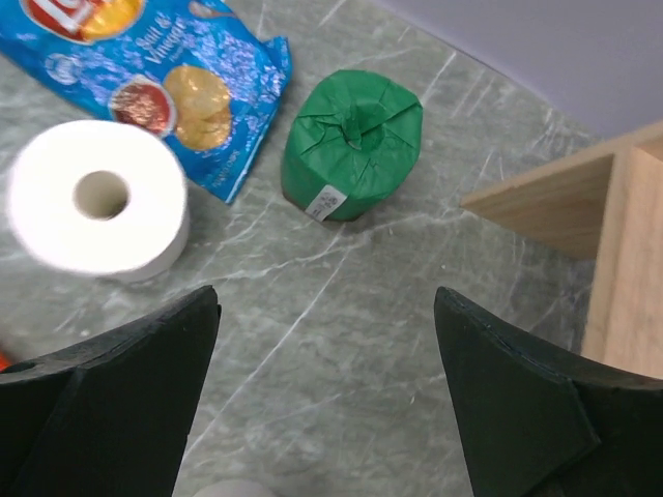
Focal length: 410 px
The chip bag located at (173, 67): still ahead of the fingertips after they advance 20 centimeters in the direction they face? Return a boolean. True
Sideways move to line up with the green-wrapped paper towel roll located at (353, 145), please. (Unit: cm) I'd say 1.5 centimeters to the right.
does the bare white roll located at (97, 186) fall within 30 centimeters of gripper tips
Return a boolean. True
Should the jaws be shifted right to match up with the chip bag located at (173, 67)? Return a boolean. False
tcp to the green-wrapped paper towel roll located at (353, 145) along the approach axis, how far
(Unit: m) Looks like 0.196 meters.
